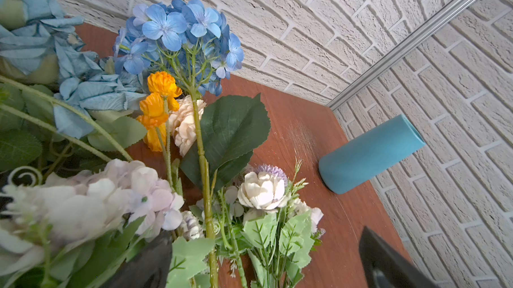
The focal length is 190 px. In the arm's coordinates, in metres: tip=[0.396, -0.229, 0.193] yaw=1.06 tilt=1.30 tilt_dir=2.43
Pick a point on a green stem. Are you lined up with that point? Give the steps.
Green stem: at (102, 156)
Where the gripper would land if lowered vertically: (178, 281)
Error right in the picture: about -0.099 m
Error up in the picture: about 0.080 m
Picture right, in the arm's axes = (cos(yaw), sin(yaw)) = (cos(1.06), sin(1.06)) = (0.489, 0.872)
Picture up, in the arm's axes = (-sin(yaw), cos(yaw)) = (-0.872, 0.489)
Move = error right * picture right + error up * picture up = -0.099 * (0.489, 0.872) + 0.080 * (-0.872, 0.489) = (-0.118, -0.047) m
Target = tip + move = (0.396, -0.229) + (-0.118, -0.047) = (0.278, -0.276) m
Distance to move = sqrt((-0.118)^2 + (-0.047)^2) = 0.127 m
Lined up (within 0.02 m)? 0.127 >= 0.02, so no
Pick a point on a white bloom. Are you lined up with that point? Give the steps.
White bloom: at (261, 193)
Where the gripper would land if lowered vertically: (178, 281)
Error right in the picture: about 0.049 m
Error up in the picture: about 0.070 m
Picture right, in the arm's axes = (cos(yaw), sin(yaw)) = (cos(1.06), sin(1.06)) = (0.489, 0.872)
Picture up, in the arm's axes = (-sin(yaw), cos(yaw)) = (-0.872, 0.489)
Move = error right * picture right + error up * picture up = 0.049 * (0.489, 0.872) + 0.070 * (-0.872, 0.489) = (-0.037, 0.077) m
Target = tip + move = (0.396, -0.229) + (-0.037, 0.077) = (0.359, -0.152) m
Distance to move = sqrt((-0.037)^2 + 0.077^2) = 0.085 m
Lined up (within 0.02 m)? 0.085 >= 0.02, so no
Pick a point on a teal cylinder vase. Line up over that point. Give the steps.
Teal cylinder vase: at (387, 143)
Where the gripper would land if lowered vertically: (178, 281)
Error right in the picture: about 0.313 m
Error up in the picture: about 0.218 m
Picture right, in the arm's axes = (cos(yaw), sin(yaw)) = (cos(1.06), sin(1.06)) = (0.489, 0.872)
Picture up, in the arm's axes = (-sin(yaw), cos(yaw)) = (-0.872, 0.489)
Move = error right * picture right + error up * picture up = 0.313 * (0.489, 0.872) + 0.218 * (-0.872, 0.489) = (-0.037, 0.380) m
Target = tip + move = (0.396, -0.229) + (-0.037, 0.380) = (0.359, 0.151) m
Distance to move = sqrt((-0.037)^2 + 0.380^2) = 0.382 m
Already lined up (within 0.02 m)? 0.382 >= 0.02, so no
